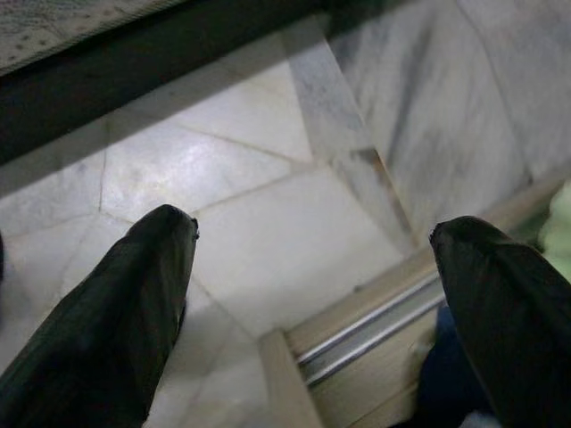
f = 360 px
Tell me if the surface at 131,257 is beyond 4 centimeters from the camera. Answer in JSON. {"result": true}
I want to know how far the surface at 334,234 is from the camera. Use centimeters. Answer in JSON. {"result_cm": 65.5}
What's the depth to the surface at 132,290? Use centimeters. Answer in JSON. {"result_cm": 6.5}
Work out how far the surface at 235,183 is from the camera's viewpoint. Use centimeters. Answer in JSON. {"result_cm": 62.9}
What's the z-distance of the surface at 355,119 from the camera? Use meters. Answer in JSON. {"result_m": 0.658}
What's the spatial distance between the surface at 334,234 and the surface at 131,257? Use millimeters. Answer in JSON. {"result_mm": 598}
